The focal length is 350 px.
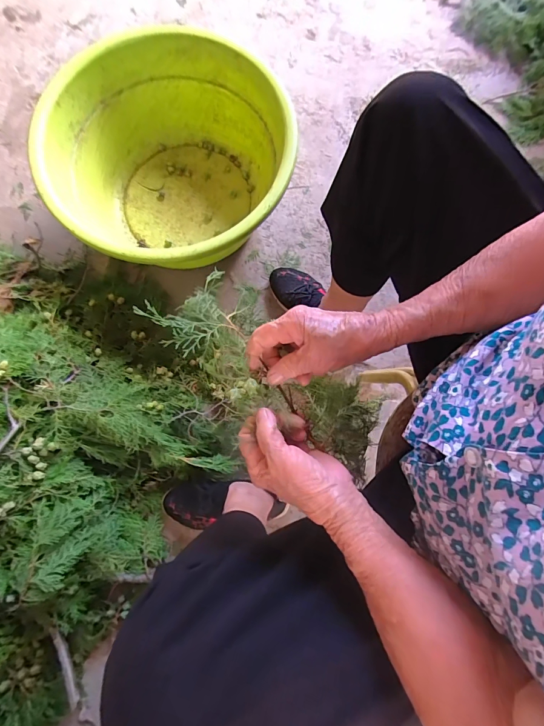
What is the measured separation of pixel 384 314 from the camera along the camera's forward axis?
0.314 m

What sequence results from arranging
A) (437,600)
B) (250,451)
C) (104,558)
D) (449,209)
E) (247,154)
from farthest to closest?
1. (247,154)
2. (104,558)
3. (449,209)
4. (250,451)
5. (437,600)

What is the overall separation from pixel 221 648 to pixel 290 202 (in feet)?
2.579

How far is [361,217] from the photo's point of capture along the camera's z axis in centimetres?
45.7

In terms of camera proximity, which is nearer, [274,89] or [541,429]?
[541,429]

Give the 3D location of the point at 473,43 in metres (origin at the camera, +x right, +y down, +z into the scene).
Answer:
(0.487, -0.773, 0.844)

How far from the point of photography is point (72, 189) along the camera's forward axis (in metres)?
0.644

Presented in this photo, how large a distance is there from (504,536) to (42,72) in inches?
48.32

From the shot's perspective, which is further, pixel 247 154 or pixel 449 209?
pixel 247 154

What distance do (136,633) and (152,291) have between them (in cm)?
60.5

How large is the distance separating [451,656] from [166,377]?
0.599 metres

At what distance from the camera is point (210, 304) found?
36.8cm

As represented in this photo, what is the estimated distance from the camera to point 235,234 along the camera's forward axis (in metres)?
0.578

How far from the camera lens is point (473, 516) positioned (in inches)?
9.45

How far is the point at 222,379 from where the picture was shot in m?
0.720

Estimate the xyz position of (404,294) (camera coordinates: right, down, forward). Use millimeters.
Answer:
(201, -104, 529)

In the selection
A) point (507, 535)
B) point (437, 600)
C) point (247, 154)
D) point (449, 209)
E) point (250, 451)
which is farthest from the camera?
point (247, 154)

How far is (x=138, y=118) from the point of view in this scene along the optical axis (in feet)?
2.458

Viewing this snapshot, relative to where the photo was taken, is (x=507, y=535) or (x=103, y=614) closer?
(x=507, y=535)

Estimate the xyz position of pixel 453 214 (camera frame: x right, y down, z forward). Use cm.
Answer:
(21.9, -17.8, 42.0)

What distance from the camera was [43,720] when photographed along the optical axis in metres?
0.582

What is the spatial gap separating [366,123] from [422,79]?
0.062 metres

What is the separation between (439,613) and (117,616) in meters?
0.597
